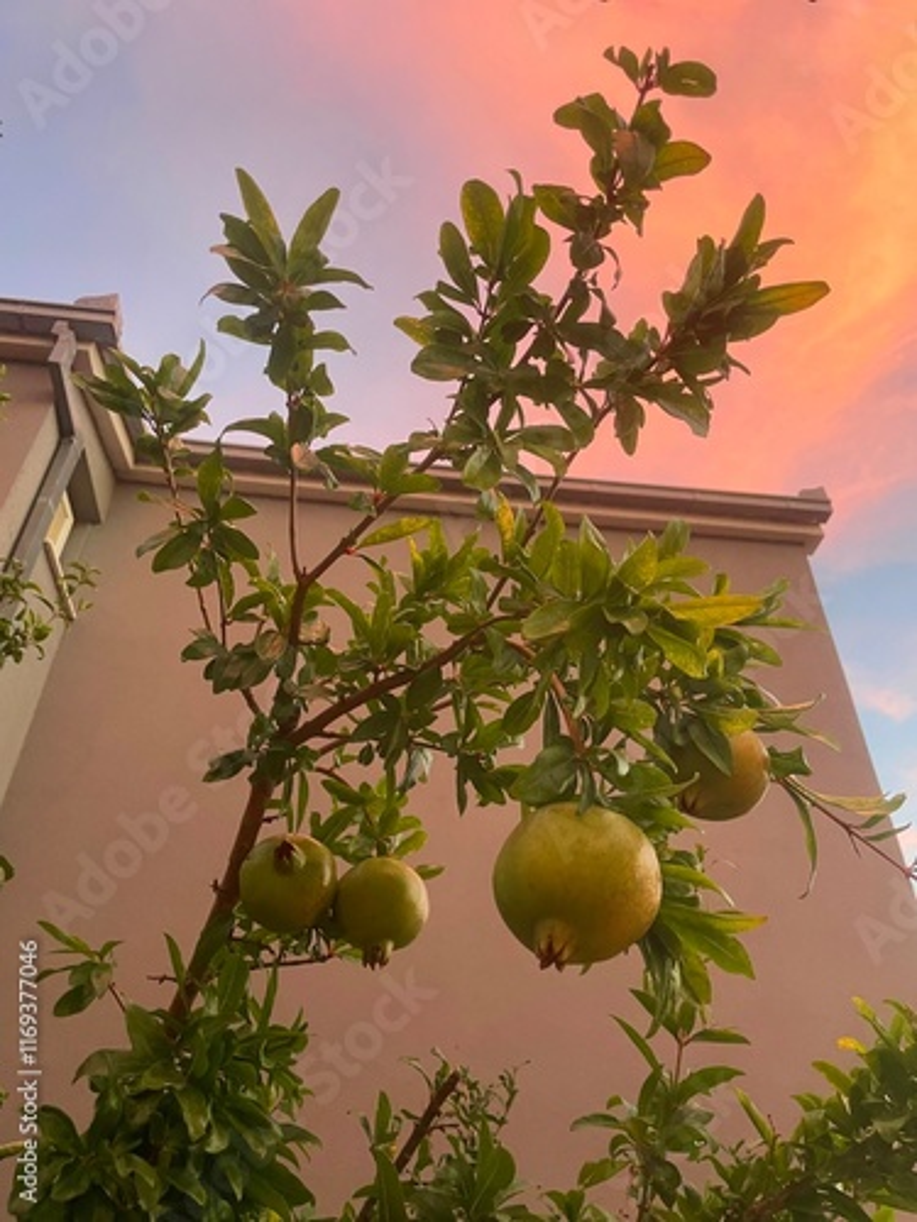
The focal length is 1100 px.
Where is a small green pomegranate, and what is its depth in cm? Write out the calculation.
Position in the image: (578, 883)
Opposite edges: (495, 863), (659, 905)
Size in pixels = √((659 - 495)² + (905 - 863)²) = 169 px
Real size ≈ 6.9 cm
Distance from the camera = focal length · real size / size in pixels = 1100 · 6.9 / 169 = 44.9 cm
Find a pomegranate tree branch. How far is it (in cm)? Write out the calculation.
Position in the image: (223, 898)
Opposite edges: (179, 1020), (265, 778)
Size in pixels = √((265 - 179)² + (1020 - 778)²) = 257 px
Real size ≈ 13.3 cm
Distance from the camera = focal length · real size / size in pixels = 1100 · 13.3 / 257 = 56.9 cm
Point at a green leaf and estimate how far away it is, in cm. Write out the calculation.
Position in the image: (260, 216)
Opposite edges: (240, 169), (282, 262)
Size in pixels = √((282 - 240)² + (262 - 169)²) = 102 px
Real size ≈ 5.6 cm
Distance from the camera = focal length · real size / size in pixels = 1100 · 5.6 / 102 = 60.4 cm
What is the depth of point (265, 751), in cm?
57.7
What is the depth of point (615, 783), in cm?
48.1
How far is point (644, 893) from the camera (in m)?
0.45
